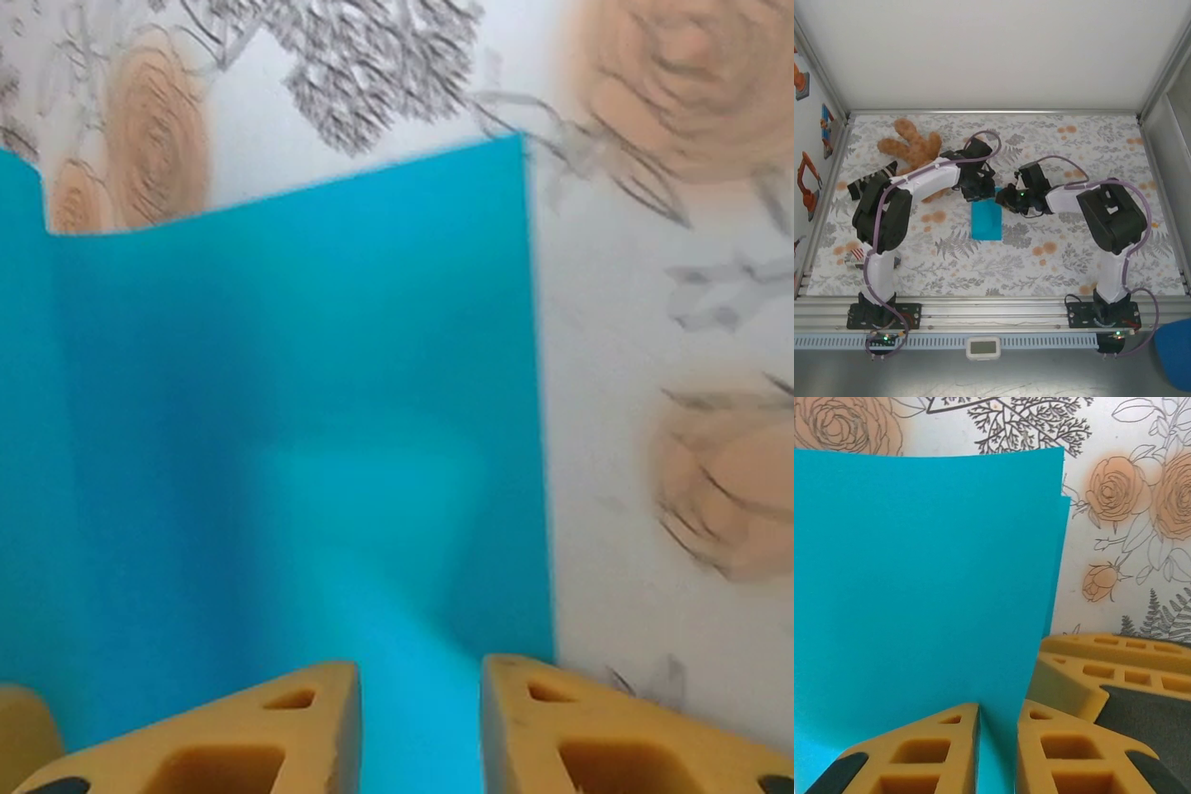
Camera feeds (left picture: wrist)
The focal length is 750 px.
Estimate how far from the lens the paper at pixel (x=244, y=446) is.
Approximately 121 millimetres.
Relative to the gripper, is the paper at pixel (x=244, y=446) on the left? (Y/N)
Y.
